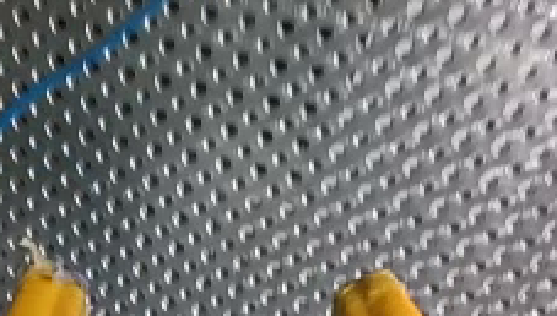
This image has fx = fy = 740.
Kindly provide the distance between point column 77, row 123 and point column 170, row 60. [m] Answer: about 0.068 meters
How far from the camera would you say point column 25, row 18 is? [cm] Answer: about 39.0 centimeters
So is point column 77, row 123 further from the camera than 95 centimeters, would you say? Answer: no
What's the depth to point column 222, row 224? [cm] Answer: about 42.8 centimeters
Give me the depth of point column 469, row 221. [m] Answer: about 0.416 meters
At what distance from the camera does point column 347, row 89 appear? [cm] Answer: about 39.0 centimeters
